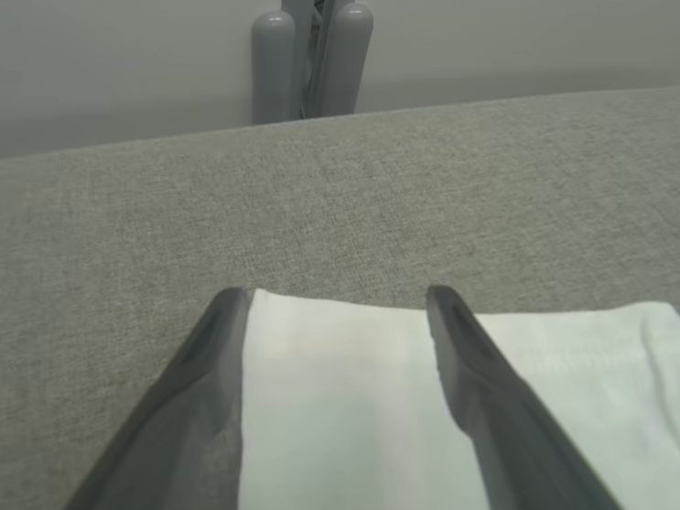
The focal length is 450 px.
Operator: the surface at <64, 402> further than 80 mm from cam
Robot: Yep.
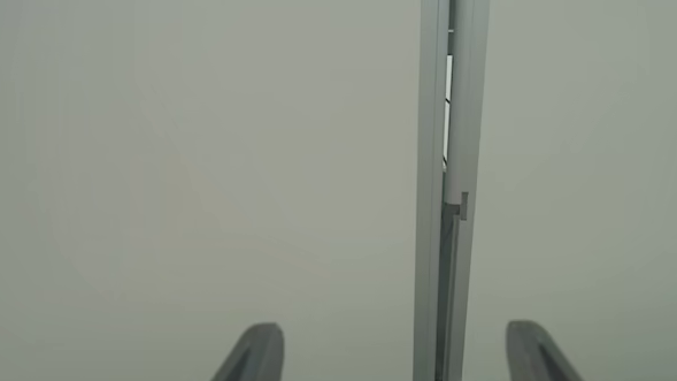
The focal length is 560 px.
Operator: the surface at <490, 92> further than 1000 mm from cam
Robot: Nope.
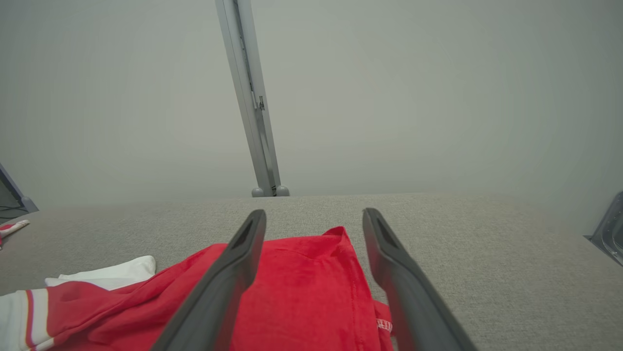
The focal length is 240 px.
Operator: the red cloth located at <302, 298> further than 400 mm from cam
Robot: Nope.
